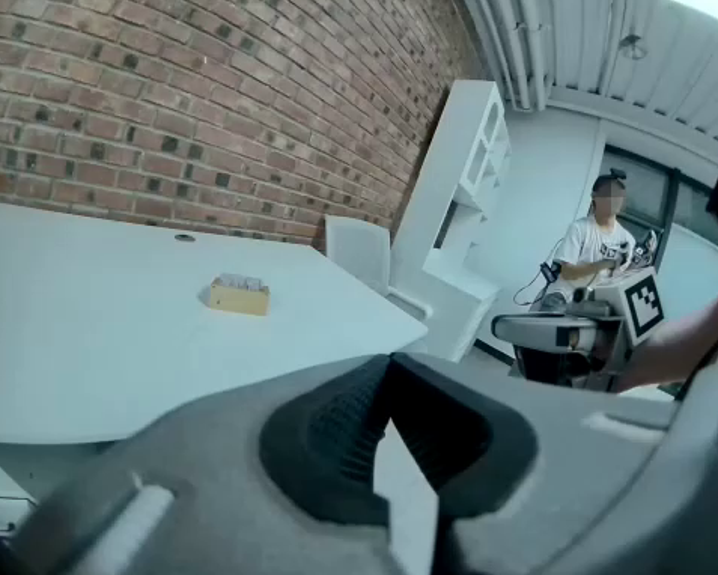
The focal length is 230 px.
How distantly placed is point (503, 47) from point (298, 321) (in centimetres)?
224.2

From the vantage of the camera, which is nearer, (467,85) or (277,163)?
(277,163)

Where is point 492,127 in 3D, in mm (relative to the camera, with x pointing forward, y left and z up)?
(1018, -806, 963)

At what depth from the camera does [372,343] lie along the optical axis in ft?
1.523

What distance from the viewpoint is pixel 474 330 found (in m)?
1.334

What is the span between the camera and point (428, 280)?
1184 millimetres

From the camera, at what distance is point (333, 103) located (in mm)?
691

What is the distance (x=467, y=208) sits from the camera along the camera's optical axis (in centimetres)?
159.8

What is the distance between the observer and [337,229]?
0.978m

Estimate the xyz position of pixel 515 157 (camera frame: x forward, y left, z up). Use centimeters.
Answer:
(172.9, -158.0, 128.8)

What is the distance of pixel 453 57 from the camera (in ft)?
2.947

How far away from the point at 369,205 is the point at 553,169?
6.544 feet

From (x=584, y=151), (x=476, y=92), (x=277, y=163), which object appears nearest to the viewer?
(x=277, y=163)

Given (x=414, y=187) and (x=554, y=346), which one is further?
(x=414, y=187)

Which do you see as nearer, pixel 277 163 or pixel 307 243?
pixel 277 163

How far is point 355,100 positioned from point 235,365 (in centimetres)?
97.7

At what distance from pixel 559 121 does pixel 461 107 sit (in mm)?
1638

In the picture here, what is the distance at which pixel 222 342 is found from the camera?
32.3 centimetres

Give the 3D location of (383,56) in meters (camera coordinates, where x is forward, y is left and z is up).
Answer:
(0.672, -0.072, 0.984)

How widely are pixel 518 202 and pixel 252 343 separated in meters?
2.423

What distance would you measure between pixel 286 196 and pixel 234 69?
0.458 metres

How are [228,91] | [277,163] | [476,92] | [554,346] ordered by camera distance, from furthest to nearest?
[476,92]
[277,163]
[228,91]
[554,346]

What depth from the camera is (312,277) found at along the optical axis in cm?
66.0
